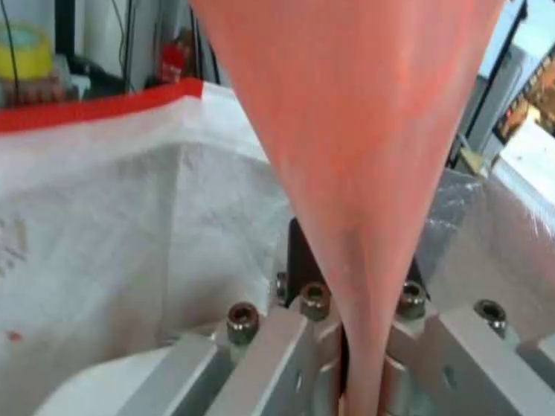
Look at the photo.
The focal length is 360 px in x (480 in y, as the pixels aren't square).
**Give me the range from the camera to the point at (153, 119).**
The camera is 20.0 cm from the point at (153, 119).

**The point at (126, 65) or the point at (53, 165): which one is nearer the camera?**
The point at (53, 165) is the nearer one.

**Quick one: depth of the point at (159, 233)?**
About 24.7 cm.

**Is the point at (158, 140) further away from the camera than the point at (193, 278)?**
nope

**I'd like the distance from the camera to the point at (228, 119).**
The depth is 23.0 cm.

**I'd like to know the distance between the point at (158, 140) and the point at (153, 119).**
Around 0.9 cm, point to point.

